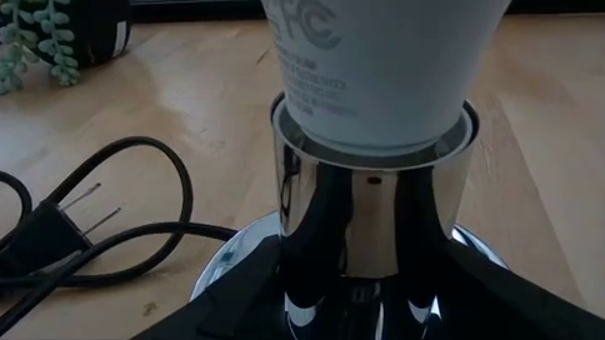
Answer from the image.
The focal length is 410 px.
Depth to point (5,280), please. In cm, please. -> ~15.4 centimetres
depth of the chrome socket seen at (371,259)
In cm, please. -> ~8.0 centimetres
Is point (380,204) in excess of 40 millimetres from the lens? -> Yes
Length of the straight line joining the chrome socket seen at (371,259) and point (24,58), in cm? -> ~33.4 centimetres
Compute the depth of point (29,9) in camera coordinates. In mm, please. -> ~294 millimetres
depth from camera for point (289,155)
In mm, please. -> ~76 millimetres
